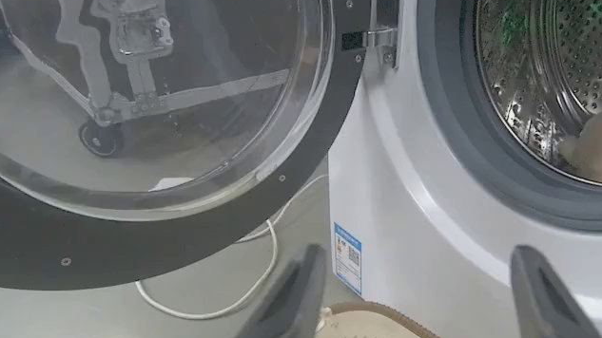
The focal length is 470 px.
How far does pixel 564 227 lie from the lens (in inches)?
15.65

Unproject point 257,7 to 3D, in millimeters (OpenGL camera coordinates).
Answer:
(-37, 147, -467)

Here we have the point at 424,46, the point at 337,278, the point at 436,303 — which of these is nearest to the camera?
the point at 424,46

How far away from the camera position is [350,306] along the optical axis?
1.827ft

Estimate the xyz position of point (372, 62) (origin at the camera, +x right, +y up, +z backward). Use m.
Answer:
(0.084, 0.126, -0.564)

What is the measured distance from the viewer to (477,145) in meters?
0.48

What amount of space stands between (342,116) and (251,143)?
4.24 inches

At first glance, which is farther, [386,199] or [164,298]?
[164,298]

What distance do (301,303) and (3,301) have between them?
929 mm

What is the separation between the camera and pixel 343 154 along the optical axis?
0.66 meters

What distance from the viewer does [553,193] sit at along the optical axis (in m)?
0.42

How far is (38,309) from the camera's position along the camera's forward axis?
83.5cm

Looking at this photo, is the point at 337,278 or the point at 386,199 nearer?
the point at 386,199

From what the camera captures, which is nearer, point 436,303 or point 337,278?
point 436,303

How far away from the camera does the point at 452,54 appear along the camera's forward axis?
49.5 centimetres

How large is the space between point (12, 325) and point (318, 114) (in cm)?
63.0

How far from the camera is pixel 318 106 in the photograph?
0.52 meters

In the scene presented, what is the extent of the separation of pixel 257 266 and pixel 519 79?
562mm

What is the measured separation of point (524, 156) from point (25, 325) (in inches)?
31.26

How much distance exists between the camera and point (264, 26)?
0.48m

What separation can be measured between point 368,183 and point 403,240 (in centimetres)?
9.1

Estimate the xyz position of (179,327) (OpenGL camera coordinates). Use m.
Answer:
(-0.192, -0.252, -0.766)

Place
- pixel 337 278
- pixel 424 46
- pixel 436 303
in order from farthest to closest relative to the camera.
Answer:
pixel 337 278 > pixel 436 303 > pixel 424 46
